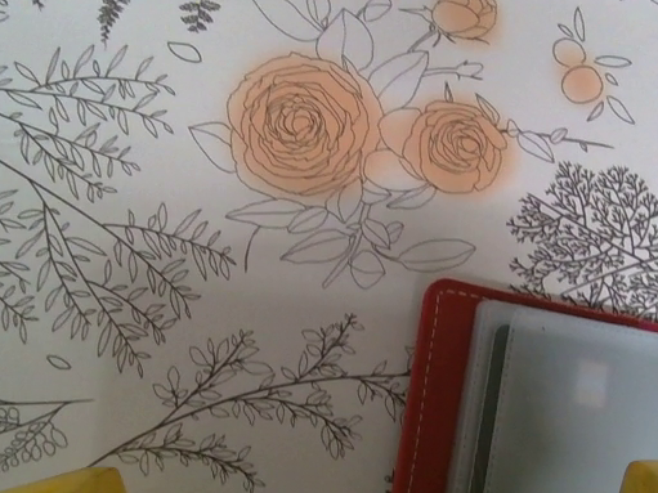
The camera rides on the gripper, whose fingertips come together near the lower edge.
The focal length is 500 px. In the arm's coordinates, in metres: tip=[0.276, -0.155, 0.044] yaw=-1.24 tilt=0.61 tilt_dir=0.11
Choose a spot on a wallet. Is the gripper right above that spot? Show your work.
Wallet: pixel (538, 395)
Going straight down, the gripper lands at: (355, 459)
Error right in the picture ≈ 0.049 m
Error up in the picture ≈ 0.015 m
Picture right, in the arm's axes = (cos(yaw), sin(yaw)) = (cos(-1.24), sin(-1.24)) = (0.325, -0.946)
Picture up, in the arm's axes = (-sin(yaw), cos(yaw)) = (0.946, 0.325)
Move = error right × picture right + error up × picture up = 0.049 × (0.325, -0.946) + 0.015 × (0.946, 0.325) = (0.030, -0.041) m
New position = tip + move = (0.276, -0.155) + (0.030, -0.041) = (0.306, -0.196) m
Distance to move = √(0.030² + (-0.041)²) = 0.051 m
Lined up (within 0.02 m)? 0.051 ≥ 0.02, so no
